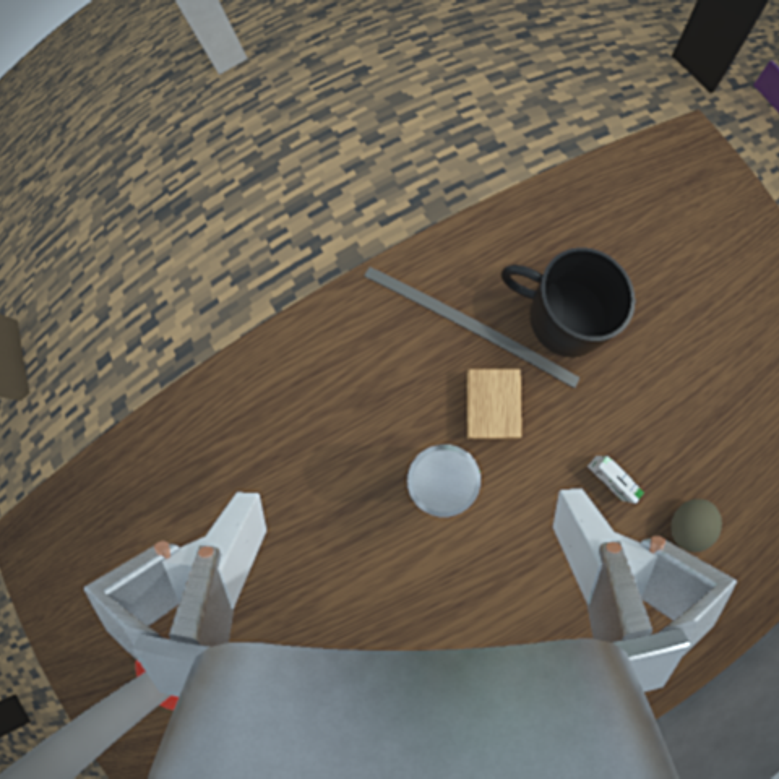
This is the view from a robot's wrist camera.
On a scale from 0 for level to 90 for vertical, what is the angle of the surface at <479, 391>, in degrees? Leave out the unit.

0

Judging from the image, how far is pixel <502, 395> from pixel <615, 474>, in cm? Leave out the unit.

14

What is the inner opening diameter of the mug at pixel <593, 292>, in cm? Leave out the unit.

9

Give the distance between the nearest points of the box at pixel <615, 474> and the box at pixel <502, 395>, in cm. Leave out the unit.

8

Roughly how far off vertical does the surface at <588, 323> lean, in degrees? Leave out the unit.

90

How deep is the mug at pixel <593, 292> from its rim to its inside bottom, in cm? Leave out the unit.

7

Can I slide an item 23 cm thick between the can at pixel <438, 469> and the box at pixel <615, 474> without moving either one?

No.

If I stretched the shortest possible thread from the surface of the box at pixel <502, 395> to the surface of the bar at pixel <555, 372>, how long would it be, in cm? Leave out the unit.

2

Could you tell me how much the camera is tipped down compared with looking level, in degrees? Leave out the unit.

78

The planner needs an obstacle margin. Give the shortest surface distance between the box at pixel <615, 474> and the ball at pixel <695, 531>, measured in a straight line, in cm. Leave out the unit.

5

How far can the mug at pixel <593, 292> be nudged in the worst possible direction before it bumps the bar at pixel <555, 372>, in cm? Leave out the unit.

1

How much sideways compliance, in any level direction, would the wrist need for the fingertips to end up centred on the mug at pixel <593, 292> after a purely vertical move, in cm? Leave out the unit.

22

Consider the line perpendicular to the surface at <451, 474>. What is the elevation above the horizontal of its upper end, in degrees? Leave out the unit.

90

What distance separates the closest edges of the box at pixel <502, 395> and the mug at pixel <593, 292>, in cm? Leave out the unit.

4

